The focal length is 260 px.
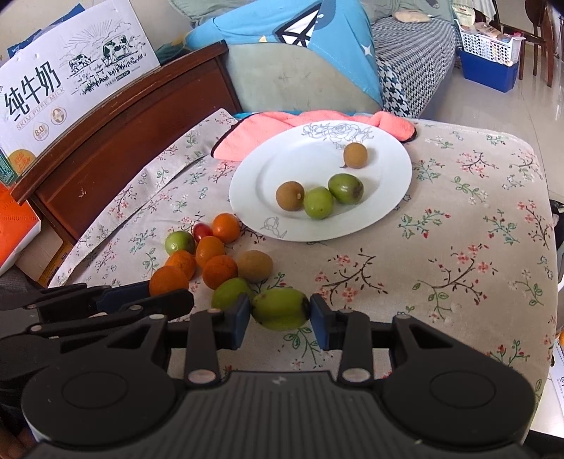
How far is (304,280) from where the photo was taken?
21.2cm

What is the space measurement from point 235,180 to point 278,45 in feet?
0.954

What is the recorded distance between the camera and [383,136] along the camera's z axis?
0.284m

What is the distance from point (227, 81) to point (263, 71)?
99 millimetres

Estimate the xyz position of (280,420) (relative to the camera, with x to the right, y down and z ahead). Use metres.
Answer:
(0.000, 0.037, 0.043)

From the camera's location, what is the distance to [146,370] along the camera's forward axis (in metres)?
0.054

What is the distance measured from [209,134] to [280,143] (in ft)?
0.653

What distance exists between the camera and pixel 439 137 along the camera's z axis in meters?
0.292

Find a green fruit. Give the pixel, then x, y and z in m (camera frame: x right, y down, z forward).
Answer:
[280,308], at (0.001, 0.036, 0.131)

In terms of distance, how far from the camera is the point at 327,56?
347mm

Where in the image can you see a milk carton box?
(70, 70)

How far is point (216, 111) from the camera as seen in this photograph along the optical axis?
1.628 feet

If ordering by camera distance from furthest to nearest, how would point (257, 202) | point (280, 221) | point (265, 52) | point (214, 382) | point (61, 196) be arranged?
point (265, 52)
point (61, 196)
point (257, 202)
point (280, 221)
point (214, 382)

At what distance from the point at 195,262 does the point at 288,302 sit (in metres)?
0.145

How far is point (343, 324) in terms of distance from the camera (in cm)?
9.6

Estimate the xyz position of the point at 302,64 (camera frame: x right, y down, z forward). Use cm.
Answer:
(4.3, -30.5, 39.0)

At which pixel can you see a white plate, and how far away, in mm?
(253, 184), 305 mm

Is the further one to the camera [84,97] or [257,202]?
[84,97]

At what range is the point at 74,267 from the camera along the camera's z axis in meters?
0.317

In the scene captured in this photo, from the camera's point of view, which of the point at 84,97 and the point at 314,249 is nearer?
the point at 314,249
